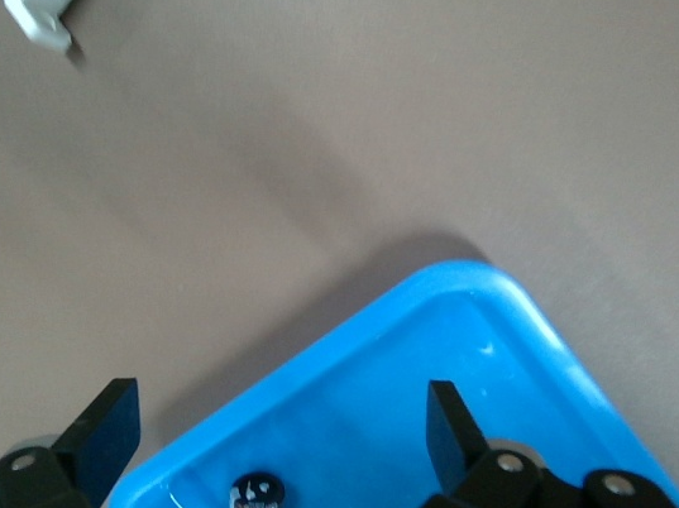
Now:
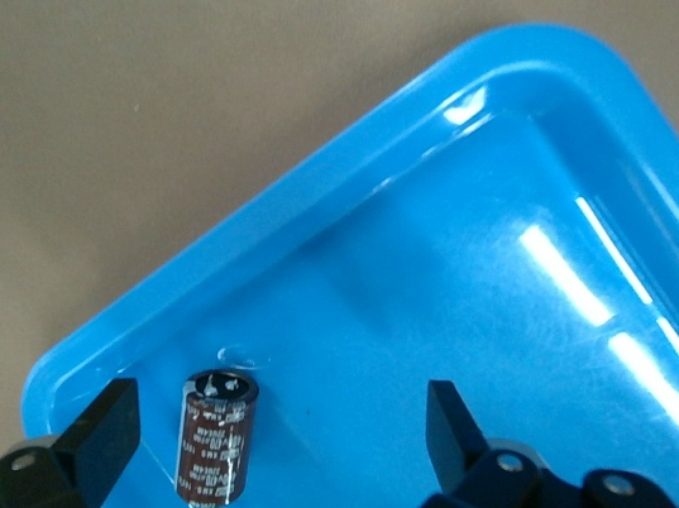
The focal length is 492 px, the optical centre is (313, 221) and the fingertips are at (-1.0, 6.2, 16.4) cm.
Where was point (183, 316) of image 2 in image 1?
[229, 442]
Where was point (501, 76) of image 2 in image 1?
[443, 291]
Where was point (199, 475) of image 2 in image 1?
out of view
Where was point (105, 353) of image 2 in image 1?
[169, 474]
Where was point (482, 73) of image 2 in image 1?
[430, 291]
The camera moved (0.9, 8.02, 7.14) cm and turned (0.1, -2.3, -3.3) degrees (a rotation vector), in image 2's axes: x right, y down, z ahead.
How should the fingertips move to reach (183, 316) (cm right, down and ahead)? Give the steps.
Same point in image 1: (229, 442)
Lens distortion: small
With the camera's turn undone = (229, 442) rotated by (-0.1, 2.3, 3.3) degrees = (237, 437)
Parallax in y = 437 - 316 = 121 px
Pixels from centre = 437 - 221 = 216 px
Depth = (focal length * move down - pixels from centre * move ahead) / parallax = (492 * 8.02 - 216 * 7.14) / 121 = (3945.84 - 1542.24) / 121 = 2403.6 / 121 = 19.9 cm
Right of the camera = (x - centre x) * depth / focal length = (183 - 313) * 19.9 / 492 = -5.3 cm
Down from the camera = (y - centre y) * depth / focal length = (316 - 221) * 19.9 / 492 = 3.8 cm
Offset = (right, down, depth) - fingertips = (-5.3, 3.8, 19.9) - (-1.0, 6.2, 16.4) = (-4.3, -2.4, 3.5) cm
Between the fingers? no
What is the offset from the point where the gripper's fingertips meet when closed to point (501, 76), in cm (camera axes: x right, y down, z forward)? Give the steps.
Same point in image 1: (443, 291)
Lens distortion: small
With the camera's turn undone = (443, 291) rotated by (-0.1, 2.3, 3.3) degrees = (460, 301)
Parallax in y = 301 - 76 = 225 px
Pixels from centre = 301 - 221 = 80 px
Depth = (focal length * move down - pixels from centre * move ahead) / parallax = (492 * 8.02 - 80 * 7.14) / 225 = (3945.84 - 571.2) / 225 = 3374.64 / 225 = 15.0 cm
Right of the camera = (x - centre x) * depth / focal length = (501 - 313) * 15.0 / 492 = 5.7 cm
Down from the camera = (y - centre y) * depth / focal length = (76 - 221) * 15.0 / 492 = -4.4 cm
Offset = (right, down, depth) - fingertips = (5.7, -4.4, 15.0) - (-1.0, 6.2, 16.4) = (6.7, -10.6, -1.4) cm
Between the fingers? no
